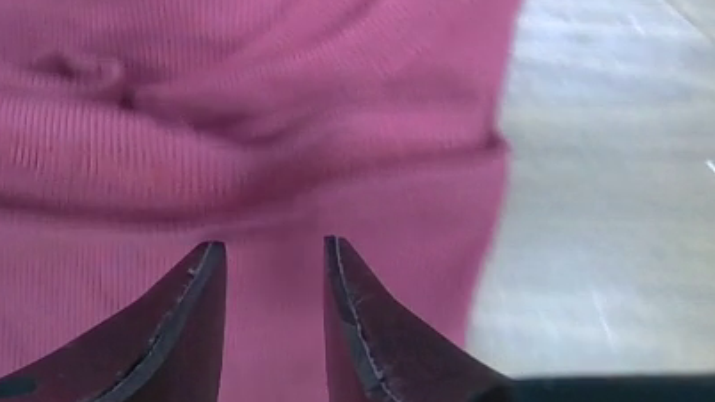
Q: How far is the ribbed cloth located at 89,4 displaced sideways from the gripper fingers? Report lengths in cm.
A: 4.8 to the left
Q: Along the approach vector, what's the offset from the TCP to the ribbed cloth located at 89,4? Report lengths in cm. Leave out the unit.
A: 6.9
